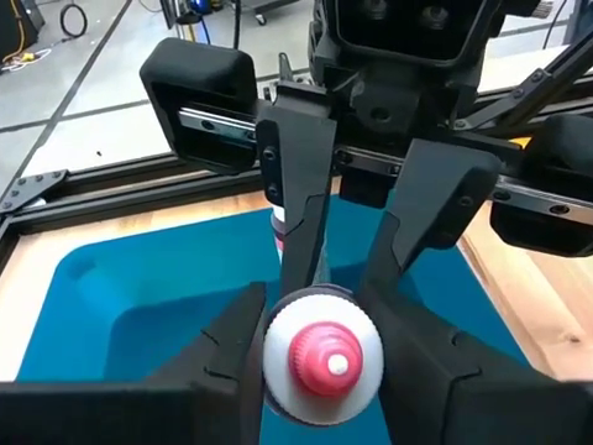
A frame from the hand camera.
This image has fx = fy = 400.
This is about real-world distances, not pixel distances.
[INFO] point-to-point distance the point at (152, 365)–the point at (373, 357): 0.233 metres
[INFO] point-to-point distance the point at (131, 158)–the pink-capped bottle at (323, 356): 0.411 metres
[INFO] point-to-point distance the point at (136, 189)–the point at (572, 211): 0.354 metres
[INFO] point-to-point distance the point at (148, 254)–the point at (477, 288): 0.212 metres
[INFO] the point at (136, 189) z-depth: 0.388 metres
